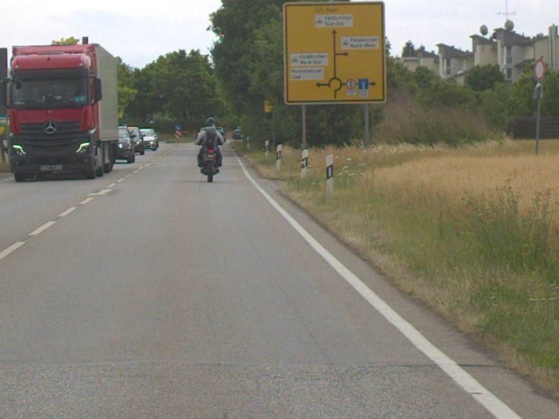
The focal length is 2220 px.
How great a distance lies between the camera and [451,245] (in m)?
24.4

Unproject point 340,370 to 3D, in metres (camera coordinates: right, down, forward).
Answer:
(0.38, 0.99, 13.75)

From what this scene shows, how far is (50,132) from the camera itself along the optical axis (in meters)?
64.5

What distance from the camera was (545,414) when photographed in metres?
11.7

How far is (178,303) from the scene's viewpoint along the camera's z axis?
732 inches

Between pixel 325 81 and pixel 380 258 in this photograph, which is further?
pixel 325 81

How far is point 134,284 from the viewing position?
20.8 meters

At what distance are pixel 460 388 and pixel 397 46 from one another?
64.5 meters

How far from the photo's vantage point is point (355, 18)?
252ft

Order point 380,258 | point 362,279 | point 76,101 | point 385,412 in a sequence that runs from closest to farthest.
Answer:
point 385,412 → point 362,279 → point 380,258 → point 76,101

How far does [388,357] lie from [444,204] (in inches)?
645

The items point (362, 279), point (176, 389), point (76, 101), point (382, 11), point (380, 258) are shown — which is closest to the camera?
point (176, 389)

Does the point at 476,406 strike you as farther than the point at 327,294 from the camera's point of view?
No

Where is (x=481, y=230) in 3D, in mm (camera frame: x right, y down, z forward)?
(2271, 236, 25099)

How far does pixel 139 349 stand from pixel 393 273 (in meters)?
8.18

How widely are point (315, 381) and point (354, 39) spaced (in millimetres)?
64135

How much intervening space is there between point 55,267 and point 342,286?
3.63m

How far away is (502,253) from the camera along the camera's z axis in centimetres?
2179

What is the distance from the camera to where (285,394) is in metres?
12.4

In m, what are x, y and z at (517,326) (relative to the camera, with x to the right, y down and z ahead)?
(1.70, 0.83, 15.96)

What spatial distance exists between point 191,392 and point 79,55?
53.0m

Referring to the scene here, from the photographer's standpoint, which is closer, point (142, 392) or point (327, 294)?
point (142, 392)

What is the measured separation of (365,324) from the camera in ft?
55.6
